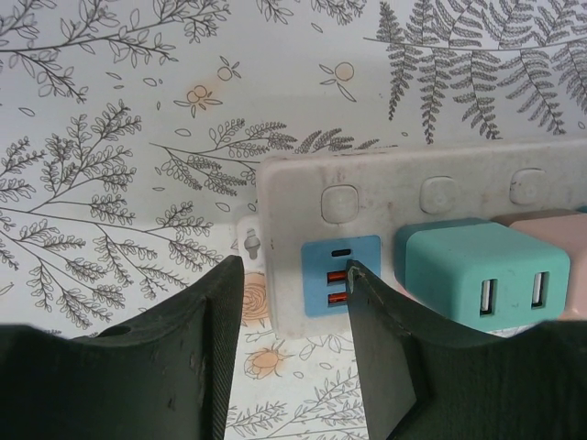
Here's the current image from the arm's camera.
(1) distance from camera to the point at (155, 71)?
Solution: 14.8 cm
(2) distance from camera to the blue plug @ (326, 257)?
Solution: 14.6 cm
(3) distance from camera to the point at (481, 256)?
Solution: 11.0 cm
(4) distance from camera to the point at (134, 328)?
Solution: 7.5 cm
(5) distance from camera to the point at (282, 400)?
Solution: 20.0 cm
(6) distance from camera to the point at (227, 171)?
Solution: 16.3 cm
